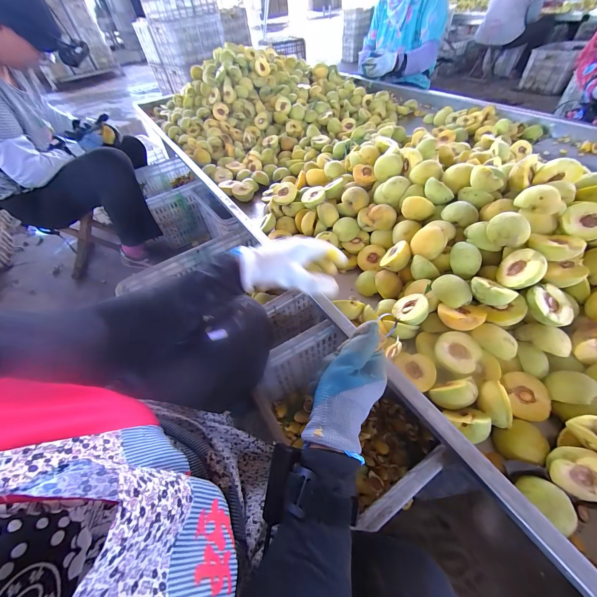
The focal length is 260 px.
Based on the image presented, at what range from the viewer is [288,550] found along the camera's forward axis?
21.8cm

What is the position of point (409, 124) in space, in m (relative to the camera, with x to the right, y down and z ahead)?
(0.483, -0.761, 1.147)

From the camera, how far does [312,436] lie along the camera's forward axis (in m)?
0.257

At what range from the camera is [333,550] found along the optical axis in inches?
8.26

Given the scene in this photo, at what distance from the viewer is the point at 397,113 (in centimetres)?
115.4

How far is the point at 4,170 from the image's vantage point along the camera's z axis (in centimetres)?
82.7

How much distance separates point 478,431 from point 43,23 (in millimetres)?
1385

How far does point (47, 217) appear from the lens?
0.983 meters

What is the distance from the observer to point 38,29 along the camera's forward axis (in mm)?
736

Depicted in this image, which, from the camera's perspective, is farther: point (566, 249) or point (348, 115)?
point (348, 115)

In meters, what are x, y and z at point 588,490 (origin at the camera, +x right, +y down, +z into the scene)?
(0.321, 0.213, 0.291)

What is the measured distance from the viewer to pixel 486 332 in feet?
1.241

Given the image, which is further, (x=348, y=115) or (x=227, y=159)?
(x=348, y=115)

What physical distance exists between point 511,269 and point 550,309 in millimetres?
74

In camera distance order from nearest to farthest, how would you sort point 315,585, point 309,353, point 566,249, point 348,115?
1. point 315,585
2. point 566,249
3. point 309,353
4. point 348,115

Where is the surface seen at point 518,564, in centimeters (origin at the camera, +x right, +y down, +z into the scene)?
(45.4, 54.8, 54.1)

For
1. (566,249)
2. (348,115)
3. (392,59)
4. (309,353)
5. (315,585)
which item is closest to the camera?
(315,585)

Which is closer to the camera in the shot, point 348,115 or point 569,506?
point 569,506

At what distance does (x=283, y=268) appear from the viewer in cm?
35.2

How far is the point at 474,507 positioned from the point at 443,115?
4.244 feet

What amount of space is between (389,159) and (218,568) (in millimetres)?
672

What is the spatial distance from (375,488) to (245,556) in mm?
425

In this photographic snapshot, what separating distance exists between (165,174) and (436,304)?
4.861 ft
